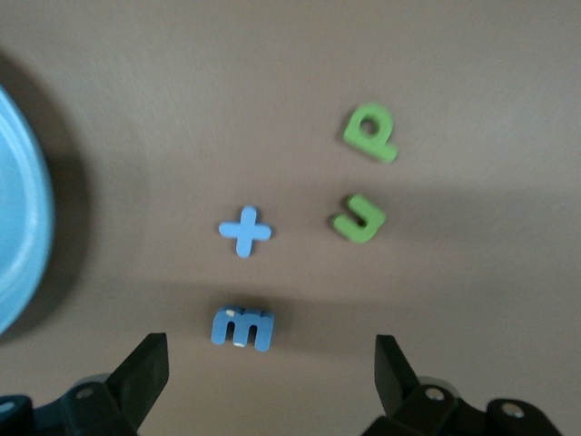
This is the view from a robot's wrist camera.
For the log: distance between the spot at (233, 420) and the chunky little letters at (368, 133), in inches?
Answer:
Around 8.0 in.
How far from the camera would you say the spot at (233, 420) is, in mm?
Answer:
Its depth is about 235 mm.
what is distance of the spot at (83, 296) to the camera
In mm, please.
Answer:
216 mm from the camera.
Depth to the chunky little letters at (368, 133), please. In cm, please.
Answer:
Close to 20.2 cm.
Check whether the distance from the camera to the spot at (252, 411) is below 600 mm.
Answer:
Yes
